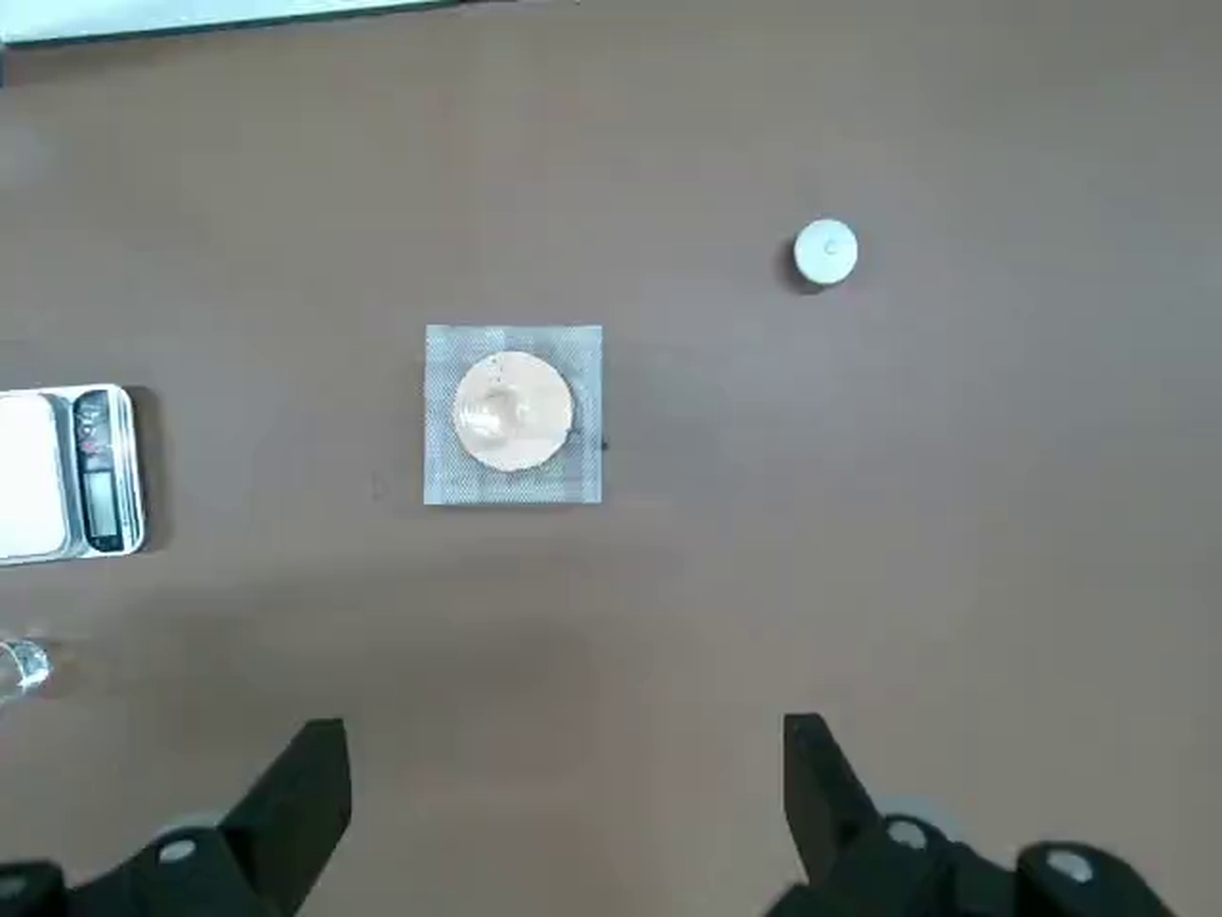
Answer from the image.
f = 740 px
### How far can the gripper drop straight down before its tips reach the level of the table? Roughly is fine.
About 49 cm

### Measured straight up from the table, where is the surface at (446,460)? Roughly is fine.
About 13 cm

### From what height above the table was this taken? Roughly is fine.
About 65 cm

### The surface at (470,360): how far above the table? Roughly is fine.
About 12 cm

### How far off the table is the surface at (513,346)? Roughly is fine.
About 12 cm

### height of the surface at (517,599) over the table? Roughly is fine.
About 0 cm

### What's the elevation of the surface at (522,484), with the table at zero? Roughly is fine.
About 12 cm

